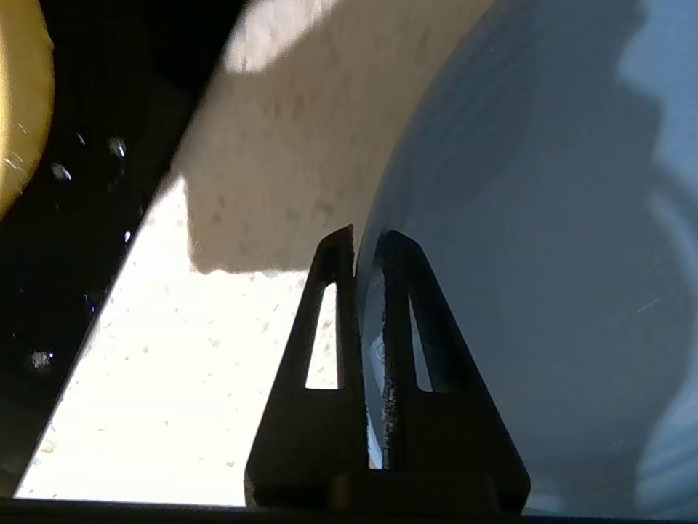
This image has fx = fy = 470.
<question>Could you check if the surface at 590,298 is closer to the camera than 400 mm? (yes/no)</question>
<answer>yes</answer>
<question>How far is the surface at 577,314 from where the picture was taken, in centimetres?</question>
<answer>approx. 18.5 cm</answer>
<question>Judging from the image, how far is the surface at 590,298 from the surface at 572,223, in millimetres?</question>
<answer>approx. 32 mm</answer>
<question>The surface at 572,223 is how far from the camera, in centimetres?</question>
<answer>approx. 17.2 cm</answer>
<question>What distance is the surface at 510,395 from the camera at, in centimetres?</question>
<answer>approx. 18.6 cm</answer>
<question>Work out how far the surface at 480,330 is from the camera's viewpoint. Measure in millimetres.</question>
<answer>approx. 175 mm</answer>
